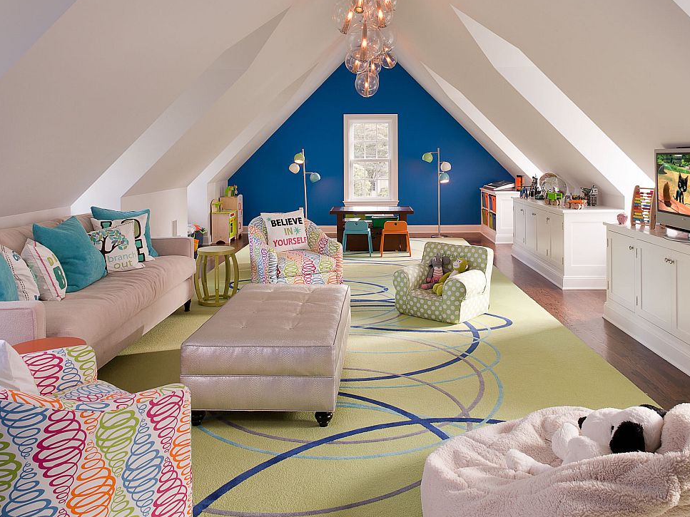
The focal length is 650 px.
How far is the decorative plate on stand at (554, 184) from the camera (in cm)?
750.8
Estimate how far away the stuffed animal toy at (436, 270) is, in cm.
564.1
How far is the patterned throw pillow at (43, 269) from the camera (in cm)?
377.9
